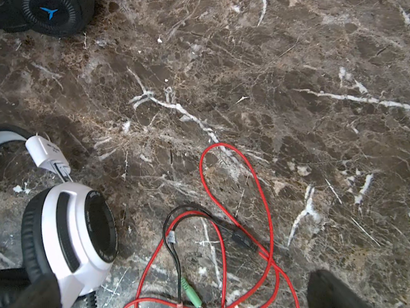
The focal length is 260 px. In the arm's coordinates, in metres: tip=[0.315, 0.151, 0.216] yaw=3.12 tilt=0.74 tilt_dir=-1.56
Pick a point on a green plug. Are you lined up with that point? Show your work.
Green plug: at (190, 294)
Spot straight below the gripper: (189, 238)
Gap right in the image ≈ 0.001 m
Gap up in the image ≈ -0.053 m
Image right, in the arm's axes = (cos(yaw), sin(yaw)) = (cos(3.12), sin(3.12)) = (-1.000, 0.022)
Image up, in the arm's axes = (-sin(yaw), cos(yaw)) = (-0.022, -1.000)
Move = gap right * image right + gap up * image up = 0.001 * (-1.000, 0.022) + (-0.053) * (-0.022, -1.000) = (0.000, 0.053) m
Goal = tip + move = (0.315, 0.151) + (0.000, 0.053) = (0.315, 0.204) m
Distance to move = sqrt(0.000^2 + 0.053^2) = 0.053 m
Lined up (within 0.02 m)? 0.053 >= 0.02, so no
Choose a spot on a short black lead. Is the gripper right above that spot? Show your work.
Short black lead: at (173, 229)
Spot straight below the gripper: (189, 238)
Gap right in the image ≈ -0.017 m
Gap up in the image ≈ 0.010 m
Image right, in the arm's axes = (cos(yaw), sin(yaw)) = (cos(3.12), sin(3.12)) = (-1.000, 0.022)
Image up, in the arm's axes = (-sin(yaw), cos(yaw)) = (-0.022, -1.000)
Move = gap right * image right + gap up * image up = -0.017 * (-1.000, 0.022) + 0.010 * (-0.022, -1.000) = (0.017, -0.010) m
Goal = tip + move = (0.315, 0.151) + (0.017, -0.010) = (0.332, 0.141) m
Distance to move = sqrt(0.017^2 + (-0.010)^2) = 0.01972 m
Lined up (within 0.02 m)? 0.01972 < 0.02, so yes
